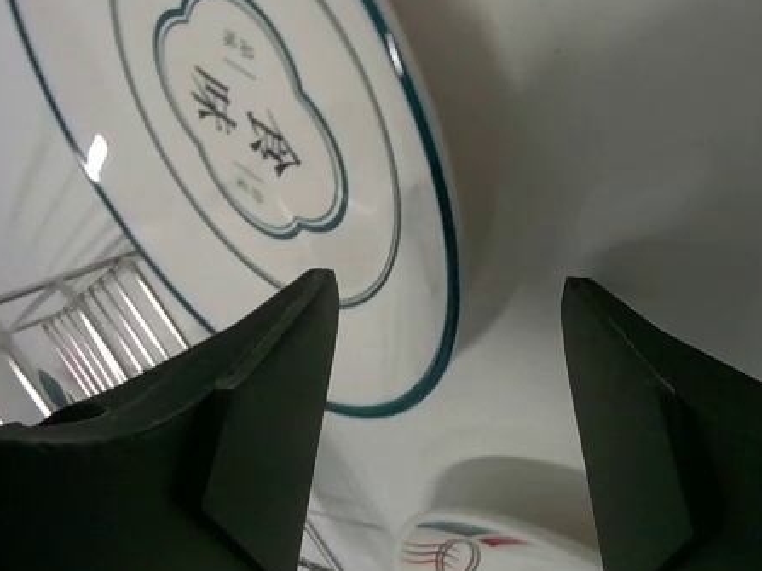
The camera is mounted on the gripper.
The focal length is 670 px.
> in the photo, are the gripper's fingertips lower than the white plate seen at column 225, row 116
Yes.
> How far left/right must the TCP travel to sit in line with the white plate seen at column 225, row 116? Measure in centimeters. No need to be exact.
Left: 7 cm.
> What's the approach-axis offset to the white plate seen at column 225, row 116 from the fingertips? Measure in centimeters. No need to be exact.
8 cm.
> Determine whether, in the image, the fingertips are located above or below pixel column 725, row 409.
Above.
